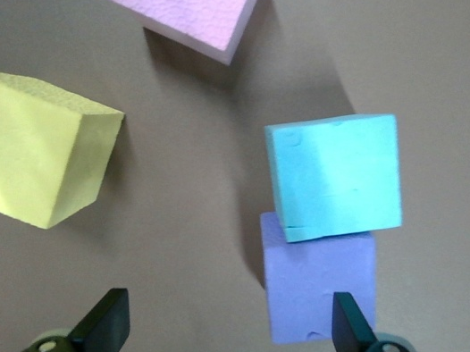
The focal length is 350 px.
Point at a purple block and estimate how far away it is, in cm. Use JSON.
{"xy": [317, 278], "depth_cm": 18.5}
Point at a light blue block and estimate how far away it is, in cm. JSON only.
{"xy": [333, 175], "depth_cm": 17.3}
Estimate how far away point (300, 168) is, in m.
0.17
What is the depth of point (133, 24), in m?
0.21
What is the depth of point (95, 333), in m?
0.12
